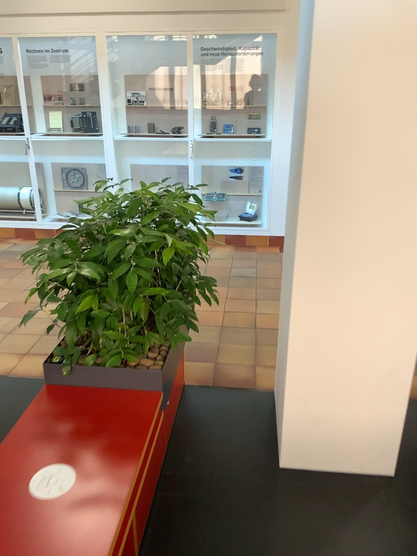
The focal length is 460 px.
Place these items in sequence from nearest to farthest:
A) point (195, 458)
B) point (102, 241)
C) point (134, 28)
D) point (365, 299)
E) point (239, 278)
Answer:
point (365, 299)
point (102, 241)
point (195, 458)
point (239, 278)
point (134, 28)

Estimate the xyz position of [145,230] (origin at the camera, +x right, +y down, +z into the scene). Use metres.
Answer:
(-0.24, -0.16, 1.80)

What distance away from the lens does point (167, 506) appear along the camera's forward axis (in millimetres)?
1879

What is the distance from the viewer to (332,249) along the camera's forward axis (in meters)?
1.68

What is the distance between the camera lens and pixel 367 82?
147 cm

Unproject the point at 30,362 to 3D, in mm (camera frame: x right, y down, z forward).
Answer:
(-1102, 565, 2867)

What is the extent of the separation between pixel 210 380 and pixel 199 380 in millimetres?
64

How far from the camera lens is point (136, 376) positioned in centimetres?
188

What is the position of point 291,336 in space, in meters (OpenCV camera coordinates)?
(0.33, 0.25, 1.81)

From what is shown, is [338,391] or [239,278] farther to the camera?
[239,278]

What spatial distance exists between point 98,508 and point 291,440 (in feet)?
3.14

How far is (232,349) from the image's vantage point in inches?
119

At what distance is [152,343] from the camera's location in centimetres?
198

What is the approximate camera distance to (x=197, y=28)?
4406 millimetres

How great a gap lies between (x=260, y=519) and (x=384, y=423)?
639 mm

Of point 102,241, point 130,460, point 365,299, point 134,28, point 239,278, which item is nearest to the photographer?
point 130,460

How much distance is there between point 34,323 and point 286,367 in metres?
2.13

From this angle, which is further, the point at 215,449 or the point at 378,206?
the point at 215,449

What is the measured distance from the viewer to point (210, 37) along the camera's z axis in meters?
4.50

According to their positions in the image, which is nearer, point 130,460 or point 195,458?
point 130,460

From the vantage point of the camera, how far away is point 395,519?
1840 millimetres

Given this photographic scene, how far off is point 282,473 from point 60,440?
39.4 inches

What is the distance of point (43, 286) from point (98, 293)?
247 millimetres
